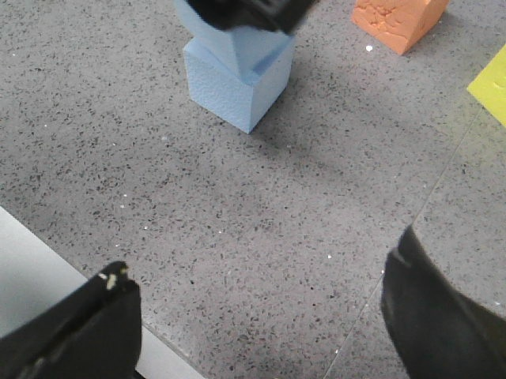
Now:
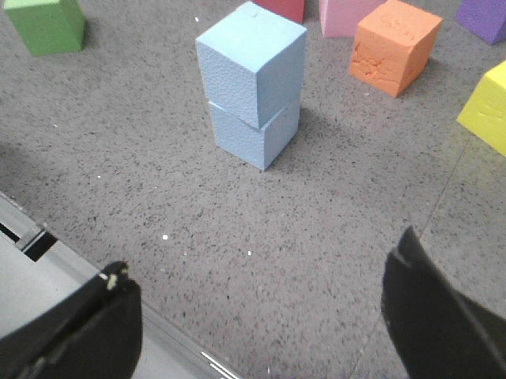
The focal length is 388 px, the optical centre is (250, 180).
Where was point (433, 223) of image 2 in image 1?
[428, 208]
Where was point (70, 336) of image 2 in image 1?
on the gripper
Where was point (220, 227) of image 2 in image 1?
[189, 198]
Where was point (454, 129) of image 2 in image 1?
[462, 100]
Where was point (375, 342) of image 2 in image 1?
[352, 342]
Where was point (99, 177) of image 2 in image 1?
[45, 126]
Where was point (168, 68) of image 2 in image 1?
out of view
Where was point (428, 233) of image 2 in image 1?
[422, 220]
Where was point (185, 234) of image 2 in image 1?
[146, 204]
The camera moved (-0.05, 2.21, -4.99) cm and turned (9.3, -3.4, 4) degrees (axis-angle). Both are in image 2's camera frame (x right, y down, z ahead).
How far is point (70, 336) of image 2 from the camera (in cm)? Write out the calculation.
Same point in image 1: it moves with the camera, so can't triangulate
Depth by eye ≈ 7.8 cm
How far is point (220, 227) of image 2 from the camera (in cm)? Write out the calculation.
Same point in image 1: (189, 198)
Lens distortion: small
Without the rotation = (189, 198) rotated by (-9.3, 3.4, -4) degrees = (215, 265)
Parallax in y = 265 − 227 = 38 px
Pixels from centre = 265 − 180 = 85 px
Depth = (focal length × move down − pixels from centre × move ahead) ÷ parallax = (388 × 2.21 − 85 × (-4.99)) ÷ 38 = (857.48 − (-424.15)) ÷ 38 = 1281.63 ÷ 38 = 33.7 cm
